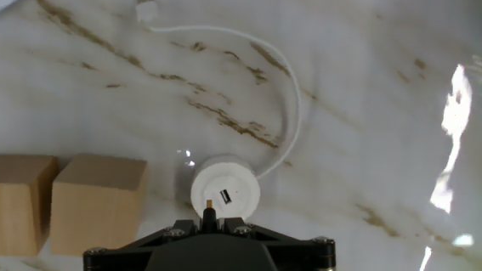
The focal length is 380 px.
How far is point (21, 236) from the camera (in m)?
0.281
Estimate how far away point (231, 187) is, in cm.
32.0
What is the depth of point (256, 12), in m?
0.298
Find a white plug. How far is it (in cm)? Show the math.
Position in the image: (225, 184)
Endpoints: (192, 185), (259, 188)
Size in pixels = √((259 - 192)² + (188 - 185)²) = 67 px
Physical size ≈ 5.7 cm
Depth = focal length · physical size / size in pixels = 380 · 5.7 / 67 = 32.3 cm
